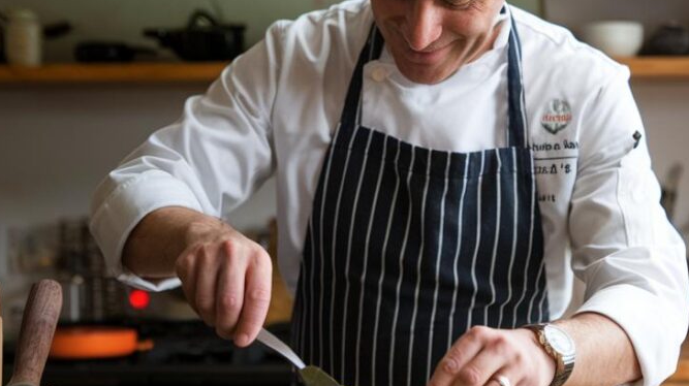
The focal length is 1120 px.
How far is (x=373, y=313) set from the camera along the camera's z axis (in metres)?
1.87

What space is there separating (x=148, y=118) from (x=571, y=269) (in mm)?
2183

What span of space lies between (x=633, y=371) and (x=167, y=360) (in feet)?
5.84

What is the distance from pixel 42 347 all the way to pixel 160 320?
2.32 m

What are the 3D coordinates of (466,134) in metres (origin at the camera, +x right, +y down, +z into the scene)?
(0.21, -0.10, 1.90)

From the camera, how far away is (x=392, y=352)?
1857 mm

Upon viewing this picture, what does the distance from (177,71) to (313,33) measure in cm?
140

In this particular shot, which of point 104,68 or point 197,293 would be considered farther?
point 104,68

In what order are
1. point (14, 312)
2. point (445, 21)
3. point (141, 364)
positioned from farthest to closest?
point (14, 312) > point (141, 364) > point (445, 21)

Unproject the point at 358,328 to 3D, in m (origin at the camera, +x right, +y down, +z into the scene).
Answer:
(0.02, 0.23, 1.88)

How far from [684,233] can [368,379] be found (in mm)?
2005

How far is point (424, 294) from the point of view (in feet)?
6.11

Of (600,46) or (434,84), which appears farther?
(600,46)

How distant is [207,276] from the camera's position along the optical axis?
4.68 ft

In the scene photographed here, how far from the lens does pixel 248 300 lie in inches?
55.0

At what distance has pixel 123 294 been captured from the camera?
3.73 meters

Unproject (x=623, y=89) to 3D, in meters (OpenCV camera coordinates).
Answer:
(0.48, -0.18, 1.91)

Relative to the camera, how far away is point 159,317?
3.68 metres

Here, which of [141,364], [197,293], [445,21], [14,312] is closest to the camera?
[197,293]

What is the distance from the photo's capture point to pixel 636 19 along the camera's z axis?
11.8 feet

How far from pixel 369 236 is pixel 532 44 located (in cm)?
44

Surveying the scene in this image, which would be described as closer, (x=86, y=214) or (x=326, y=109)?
(x=326, y=109)

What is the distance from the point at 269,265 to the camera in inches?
55.7
